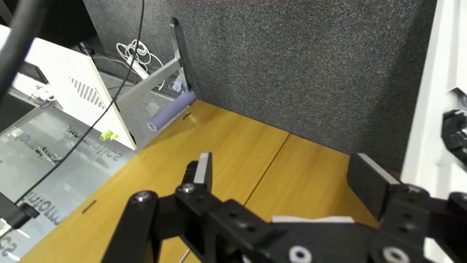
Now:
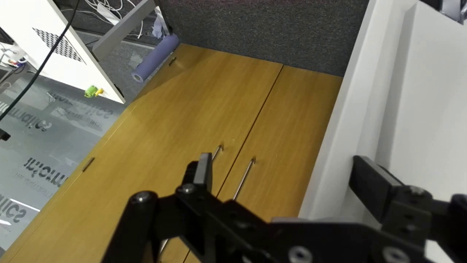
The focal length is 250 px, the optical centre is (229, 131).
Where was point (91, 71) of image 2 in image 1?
[110, 117]
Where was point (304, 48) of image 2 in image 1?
[310, 122]
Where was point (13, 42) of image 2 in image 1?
[47, 82]
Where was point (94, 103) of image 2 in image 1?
[107, 143]
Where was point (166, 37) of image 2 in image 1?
[185, 93]
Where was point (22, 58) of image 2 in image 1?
[52, 96]
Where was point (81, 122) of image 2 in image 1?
[91, 157]
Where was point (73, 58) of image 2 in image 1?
[97, 105]
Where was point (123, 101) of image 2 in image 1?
[134, 148]
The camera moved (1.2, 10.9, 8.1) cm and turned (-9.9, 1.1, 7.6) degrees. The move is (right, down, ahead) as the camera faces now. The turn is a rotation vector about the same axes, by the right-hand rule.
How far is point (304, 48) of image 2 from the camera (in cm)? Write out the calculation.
Match in image 1: (310, 122)
Lens distortion: small
Corrected for the turn = (310, 122) rotated by (9.9, -1.1, -7.6) degrees = (302, 68)
Disparity in y = 68 - 48 = 20 px
Pixels from centre = 68 - 131 = -63 px
Depth = (focal length * move down - pixels from centre * move ahead) / disparity = (250 * 10.9 - (-63) * 8.1) / 20 = (2725 - (-510.3)) / 20 = 3235.3 / 20 = 161.8 cm
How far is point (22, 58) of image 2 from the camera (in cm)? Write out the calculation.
Match in image 1: (52, 96)
Lens distortion: small
Corrected for the turn = (52, 96) rotated by (9.9, -1.1, -7.6) degrees = (33, 75)
Disparity in y = 75 - 58 = 17 px
Pixels from centre = 75 - 131 = -56 px
Depth = (focal length * move down - pixels from centre * move ahead) / disparity = (250 * 10.9 - (-56) * 8.1) / 17 = (2725 - (-453.6)) / 17 = 3178.6 / 17 = 187.0 cm
